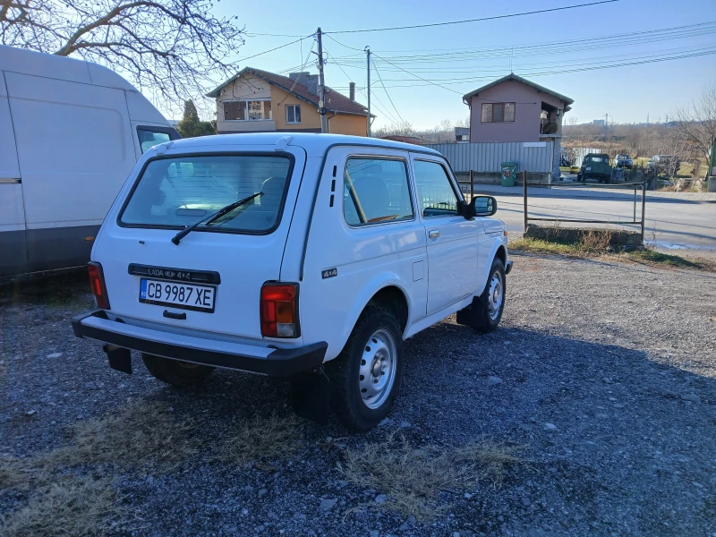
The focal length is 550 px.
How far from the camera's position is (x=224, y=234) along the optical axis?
125 inches

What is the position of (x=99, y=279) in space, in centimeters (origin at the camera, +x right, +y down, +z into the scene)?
(-167, 7, 355)

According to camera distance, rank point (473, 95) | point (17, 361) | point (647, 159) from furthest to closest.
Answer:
point (647, 159), point (473, 95), point (17, 361)

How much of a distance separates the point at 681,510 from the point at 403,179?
274cm

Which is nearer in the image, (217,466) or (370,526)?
(370,526)

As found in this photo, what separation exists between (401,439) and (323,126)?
2729 cm

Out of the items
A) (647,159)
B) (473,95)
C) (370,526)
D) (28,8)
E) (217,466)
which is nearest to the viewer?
(370,526)

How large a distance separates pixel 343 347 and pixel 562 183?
3197 cm

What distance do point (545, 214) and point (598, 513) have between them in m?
17.0

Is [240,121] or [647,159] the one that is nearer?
[240,121]

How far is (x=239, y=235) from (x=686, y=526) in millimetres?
2759

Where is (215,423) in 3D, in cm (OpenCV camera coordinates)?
(-98, 106, 376)

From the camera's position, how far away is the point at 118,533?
263 centimetres

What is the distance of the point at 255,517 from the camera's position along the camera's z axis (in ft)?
9.09

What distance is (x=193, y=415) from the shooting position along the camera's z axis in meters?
3.87

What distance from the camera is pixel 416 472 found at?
3141 mm

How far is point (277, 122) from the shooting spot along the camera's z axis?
40.9 m

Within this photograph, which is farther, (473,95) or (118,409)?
(473,95)

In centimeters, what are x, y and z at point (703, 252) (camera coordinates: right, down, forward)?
(706, -32, 1122)

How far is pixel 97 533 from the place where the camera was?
8.61 ft

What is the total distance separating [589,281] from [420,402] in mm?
5292

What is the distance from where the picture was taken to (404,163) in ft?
14.0

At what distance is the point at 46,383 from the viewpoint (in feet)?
14.6
